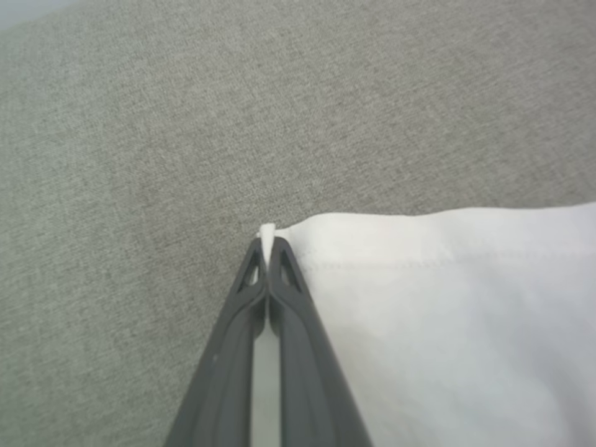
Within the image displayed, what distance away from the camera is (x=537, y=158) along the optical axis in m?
0.108

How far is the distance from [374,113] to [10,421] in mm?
157

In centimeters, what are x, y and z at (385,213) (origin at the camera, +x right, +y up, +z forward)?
(2.8, 0.3, 10.2)

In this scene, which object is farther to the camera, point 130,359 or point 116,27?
point 116,27

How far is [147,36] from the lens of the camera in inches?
4.78

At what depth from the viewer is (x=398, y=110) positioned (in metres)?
0.111

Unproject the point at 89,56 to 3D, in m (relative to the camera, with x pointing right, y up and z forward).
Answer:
(-0.091, 0.074, 0.118)

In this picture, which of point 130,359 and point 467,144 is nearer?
point 130,359

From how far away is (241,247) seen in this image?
0.096 m

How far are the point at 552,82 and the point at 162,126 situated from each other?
5.77 inches

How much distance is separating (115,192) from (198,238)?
1.40 inches

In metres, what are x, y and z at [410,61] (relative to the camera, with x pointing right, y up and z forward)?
(0.043, 0.062, 0.118)

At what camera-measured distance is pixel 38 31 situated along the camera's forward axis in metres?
0.124

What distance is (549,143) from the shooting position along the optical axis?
110mm

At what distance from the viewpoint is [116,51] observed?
0.390ft

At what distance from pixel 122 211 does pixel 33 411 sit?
6.8 centimetres

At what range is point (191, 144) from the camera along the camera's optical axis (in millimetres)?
105

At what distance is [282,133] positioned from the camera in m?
0.107

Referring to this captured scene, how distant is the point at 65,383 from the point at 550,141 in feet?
0.586

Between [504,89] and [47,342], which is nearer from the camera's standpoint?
[47,342]

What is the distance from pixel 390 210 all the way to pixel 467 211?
25 mm
